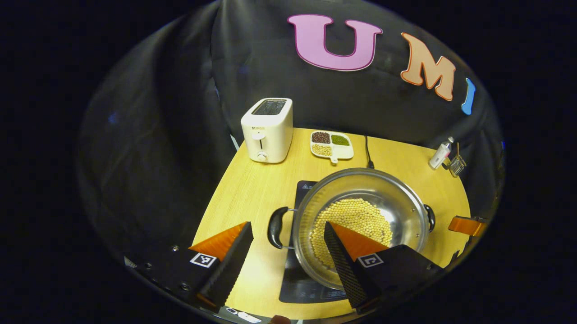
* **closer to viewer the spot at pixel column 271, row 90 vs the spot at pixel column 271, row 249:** spot at pixel column 271, row 249
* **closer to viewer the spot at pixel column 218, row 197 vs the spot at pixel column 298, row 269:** spot at pixel column 298, row 269
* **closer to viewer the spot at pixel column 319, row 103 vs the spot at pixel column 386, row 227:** spot at pixel column 386, row 227
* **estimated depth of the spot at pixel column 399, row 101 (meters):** 0.38
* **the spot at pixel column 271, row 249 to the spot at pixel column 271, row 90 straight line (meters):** 0.57
